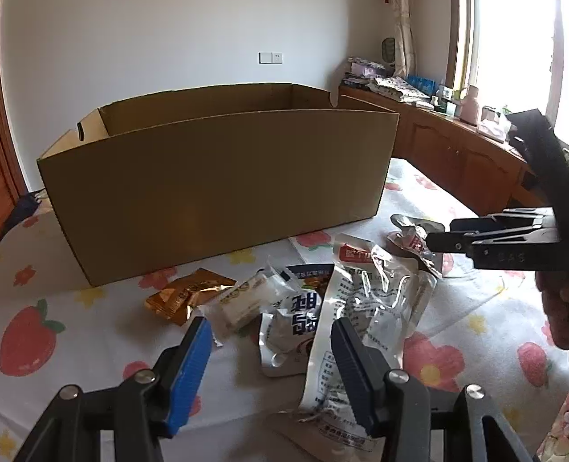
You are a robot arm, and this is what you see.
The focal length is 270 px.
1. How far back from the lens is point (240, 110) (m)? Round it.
0.4
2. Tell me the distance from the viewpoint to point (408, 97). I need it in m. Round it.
1.4
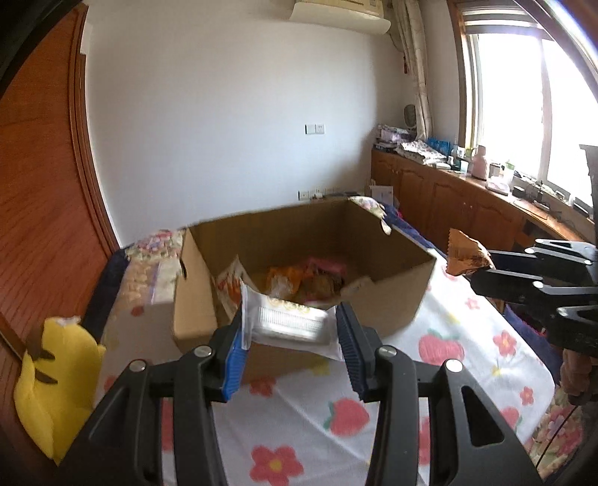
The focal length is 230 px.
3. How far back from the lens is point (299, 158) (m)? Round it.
1.9
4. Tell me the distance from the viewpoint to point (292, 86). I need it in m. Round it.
1.5
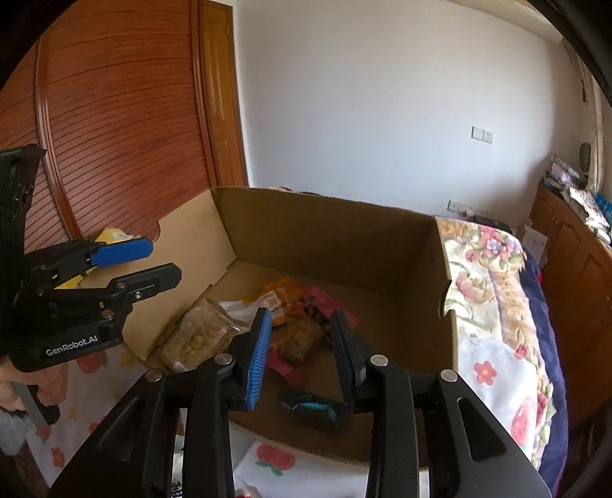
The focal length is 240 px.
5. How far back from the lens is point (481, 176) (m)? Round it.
1.3
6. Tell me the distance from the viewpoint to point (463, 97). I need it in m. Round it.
1.0
